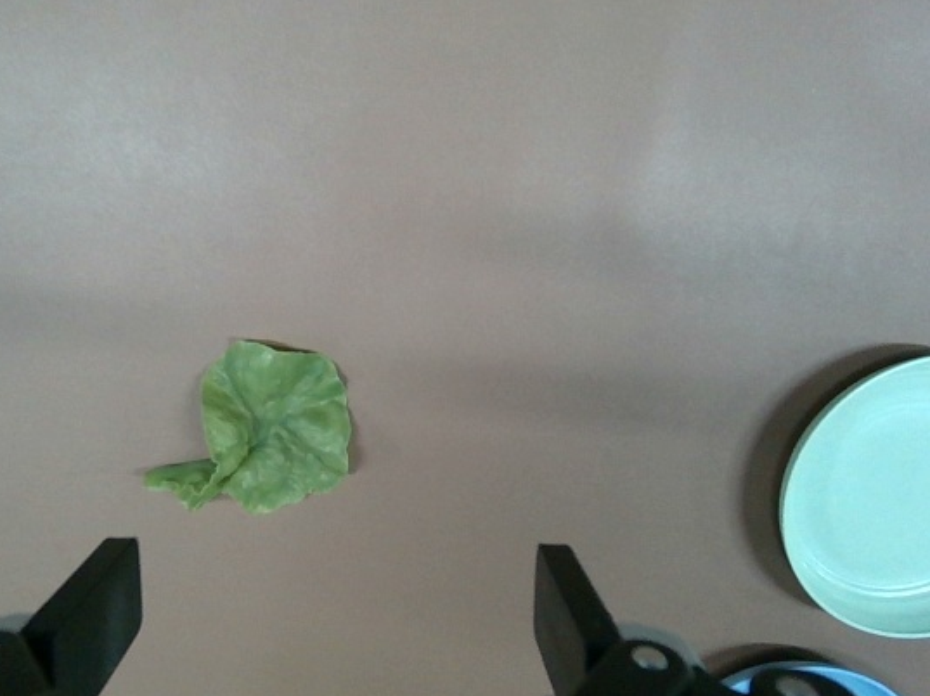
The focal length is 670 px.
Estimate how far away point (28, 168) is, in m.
0.405
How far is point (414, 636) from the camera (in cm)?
46.9
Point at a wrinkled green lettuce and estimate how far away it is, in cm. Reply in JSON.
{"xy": [277, 428], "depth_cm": 43.0}
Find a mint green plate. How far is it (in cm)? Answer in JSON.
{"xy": [854, 497], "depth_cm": 44.6}
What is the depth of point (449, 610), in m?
0.466
